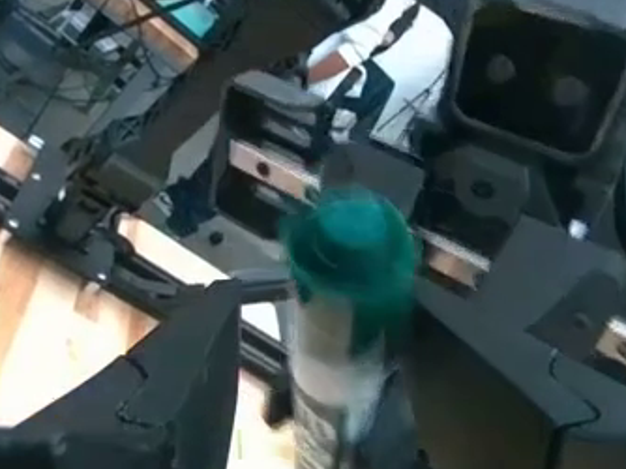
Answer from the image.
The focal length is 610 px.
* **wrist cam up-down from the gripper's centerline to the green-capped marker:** up 21 mm
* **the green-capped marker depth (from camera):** 85 mm
